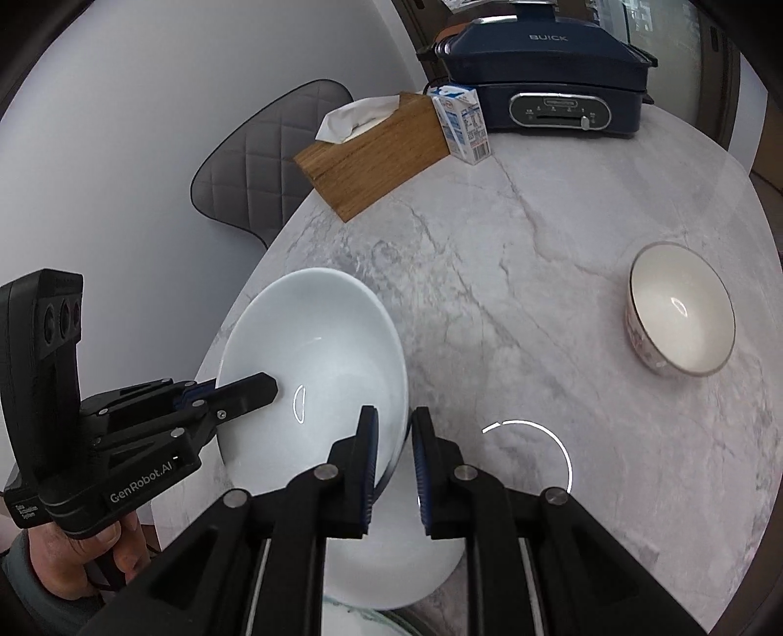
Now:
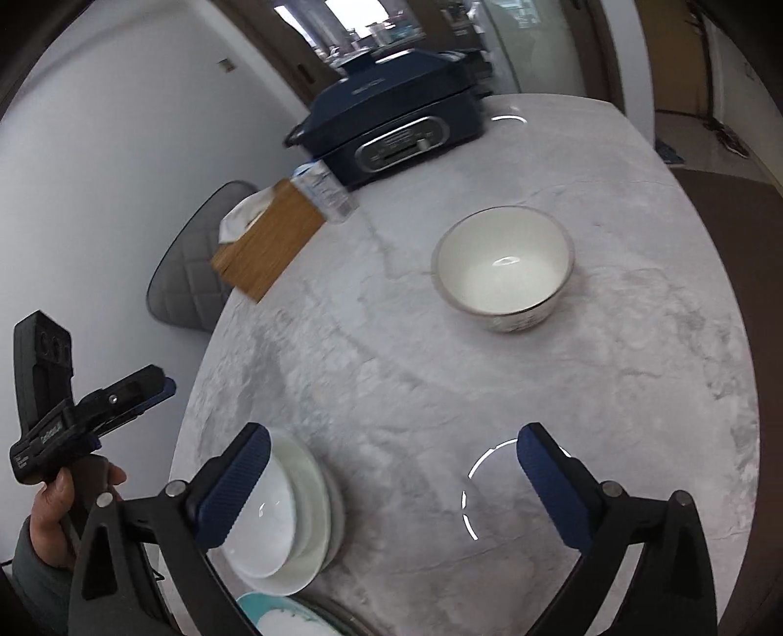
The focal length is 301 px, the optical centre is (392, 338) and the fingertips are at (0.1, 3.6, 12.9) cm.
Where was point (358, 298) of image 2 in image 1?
[498, 265]
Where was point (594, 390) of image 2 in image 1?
[696, 450]
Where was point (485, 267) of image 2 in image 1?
[662, 300]
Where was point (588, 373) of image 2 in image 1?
[696, 434]
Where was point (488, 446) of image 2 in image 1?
[611, 479]
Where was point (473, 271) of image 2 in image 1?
[651, 297]
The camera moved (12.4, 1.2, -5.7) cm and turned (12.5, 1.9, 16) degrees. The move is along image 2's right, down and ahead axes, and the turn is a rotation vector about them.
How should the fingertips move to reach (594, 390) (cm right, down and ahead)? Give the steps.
Same point in image 1: (696, 450)
Lens distortion: too large to triangulate
Estimated depth ≈ 19.2 cm
Right of the camera ≈ 15.6 cm
Down from the camera ≈ 4.0 cm
Offset = (right, down, depth) − fingertips = (15.6, 4.0, 19.2) − (0.1, 3.6, 12.9) = (15.5, 0.4, 6.3) cm
Between the fingers? no
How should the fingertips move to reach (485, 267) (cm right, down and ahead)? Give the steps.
Same point in image 1: (662, 300)
Lens distortion: too large to triangulate
Estimated depth ≈ 26.8 cm
Right of the camera ≈ 8.7 cm
Down from the camera ≈ -6.7 cm
Offset = (right, down, depth) − fingertips = (8.7, -6.7, 26.8) − (0.1, 3.6, 12.9) = (8.6, -10.3, 13.9) cm
Between the fingers? no
